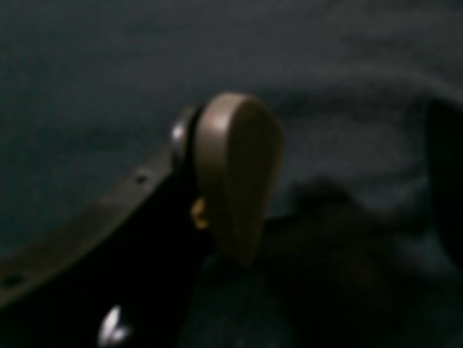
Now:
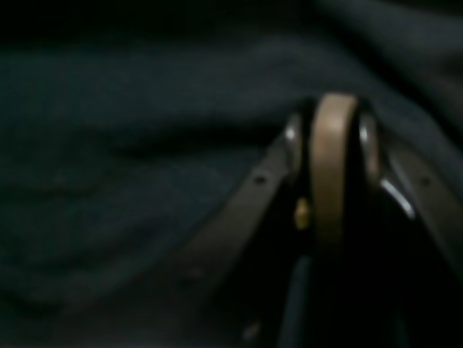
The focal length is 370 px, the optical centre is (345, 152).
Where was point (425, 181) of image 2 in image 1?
on the gripper
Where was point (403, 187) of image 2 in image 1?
on the gripper
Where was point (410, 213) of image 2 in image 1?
on the gripper
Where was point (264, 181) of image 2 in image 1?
on the gripper
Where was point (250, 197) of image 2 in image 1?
on the gripper
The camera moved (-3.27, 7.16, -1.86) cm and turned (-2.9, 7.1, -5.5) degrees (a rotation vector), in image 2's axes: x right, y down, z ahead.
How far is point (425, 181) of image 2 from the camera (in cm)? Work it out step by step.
Same point in image 1: it moves with the camera, so can't triangulate
Estimated depth ≈ 7.8 cm
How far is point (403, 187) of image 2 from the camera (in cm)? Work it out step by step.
Same point in image 1: it moves with the camera, so can't triangulate
Estimated depth ≈ 7.8 cm
